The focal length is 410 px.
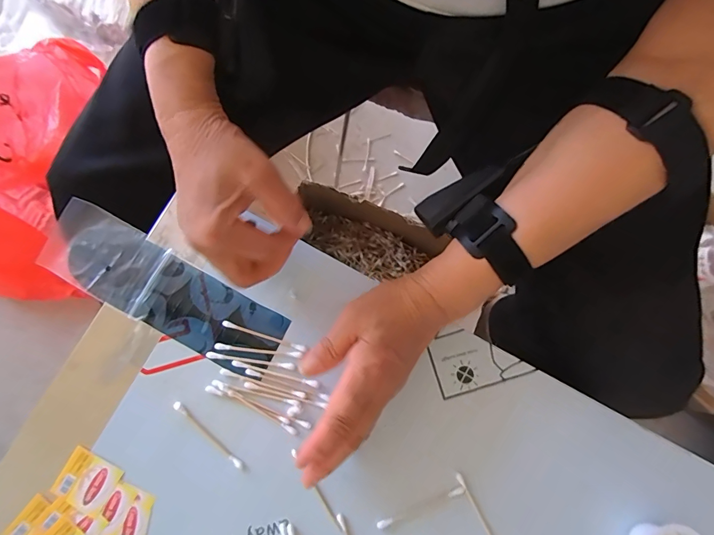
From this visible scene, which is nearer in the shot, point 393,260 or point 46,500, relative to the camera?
point 46,500

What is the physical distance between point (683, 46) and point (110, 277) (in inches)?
16.19

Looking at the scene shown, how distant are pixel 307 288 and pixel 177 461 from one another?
0.564 ft

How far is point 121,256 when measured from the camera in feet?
1.096

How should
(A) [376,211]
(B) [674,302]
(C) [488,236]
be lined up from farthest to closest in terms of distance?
(A) [376,211] > (B) [674,302] > (C) [488,236]

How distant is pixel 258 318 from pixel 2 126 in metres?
0.668

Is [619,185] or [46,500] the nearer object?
[619,185]

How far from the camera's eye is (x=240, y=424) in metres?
0.324

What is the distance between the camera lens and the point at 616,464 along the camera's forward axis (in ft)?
1.173

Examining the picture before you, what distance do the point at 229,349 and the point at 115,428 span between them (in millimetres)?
109

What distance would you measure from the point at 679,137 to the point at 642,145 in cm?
1.7

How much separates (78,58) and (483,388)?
0.701 meters

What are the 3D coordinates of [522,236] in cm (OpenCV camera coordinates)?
(10.9, -2.1, 28.2)

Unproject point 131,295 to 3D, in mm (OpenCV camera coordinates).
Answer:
(-190, 24, 329)

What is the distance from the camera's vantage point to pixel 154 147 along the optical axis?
34.7 centimetres

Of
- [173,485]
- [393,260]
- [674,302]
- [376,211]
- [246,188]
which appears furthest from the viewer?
[393,260]

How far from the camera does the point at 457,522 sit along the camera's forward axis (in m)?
0.328

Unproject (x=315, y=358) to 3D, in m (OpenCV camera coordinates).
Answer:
(-0.031, 0.065, 0.290)

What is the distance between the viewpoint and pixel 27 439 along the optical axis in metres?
0.304

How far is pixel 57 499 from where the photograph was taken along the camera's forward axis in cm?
30.2

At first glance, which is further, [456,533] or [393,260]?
[393,260]

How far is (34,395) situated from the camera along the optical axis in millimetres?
775

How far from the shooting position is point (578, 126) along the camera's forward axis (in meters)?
0.267
